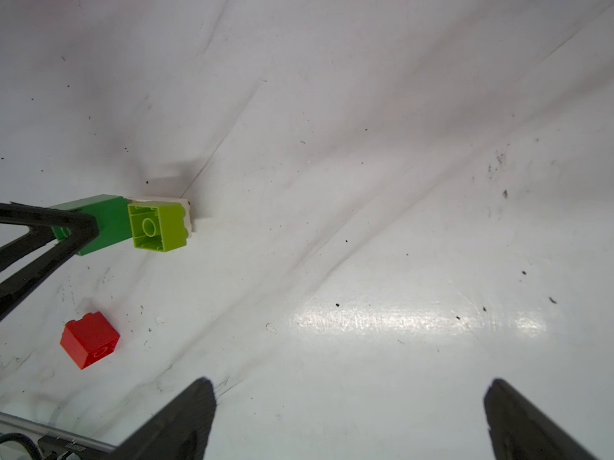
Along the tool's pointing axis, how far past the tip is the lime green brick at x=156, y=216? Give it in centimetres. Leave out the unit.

12.9

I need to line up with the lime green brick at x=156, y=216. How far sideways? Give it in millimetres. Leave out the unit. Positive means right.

-144

